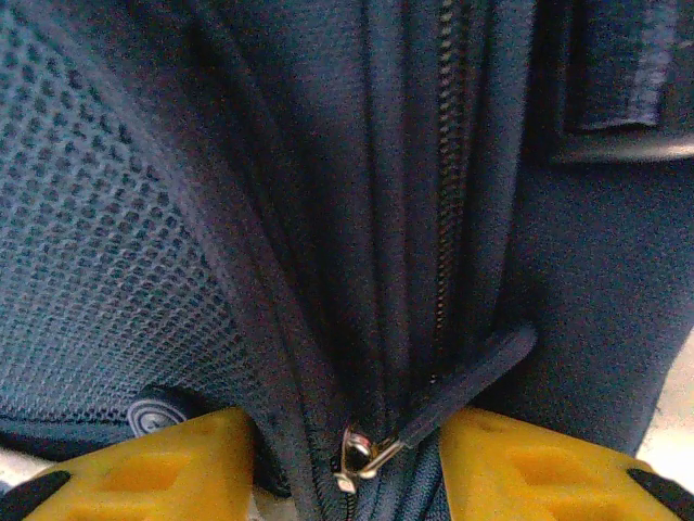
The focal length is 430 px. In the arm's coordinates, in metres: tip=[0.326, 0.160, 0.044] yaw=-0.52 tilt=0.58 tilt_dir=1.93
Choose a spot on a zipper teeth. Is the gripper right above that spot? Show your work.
Zipper teeth: pixel (453, 194)
Where the gripper would land: (350, 426)
Error right in the picture ≈ 0.022 m
Error up in the picture ≈ 0.050 m
Picture right, in the arm's axes = (cos(yaw), sin(yaw)) = (cos(-0.52), sin(-0.52)) = (0.868, -0.497)
Picture up, in the arm's axes = (-sin(yaw), cos(yaw)) = (0.497, 0.868)
Move = error right · picture right + error up · picture up = 0.022 · (0.868, -0.497) + 0.050 · (0.497, 0.868) = (0.044, 0.032) m
New position = tip + move = (0.326, 0.160) + (0.044, 0.032) = (0.370, 0.192) m
Length of the move = √(0.044² + 0.032²) = 0.054 m
Lined up (within 0.02 m)? 0.054 ≥ 0.02, so no
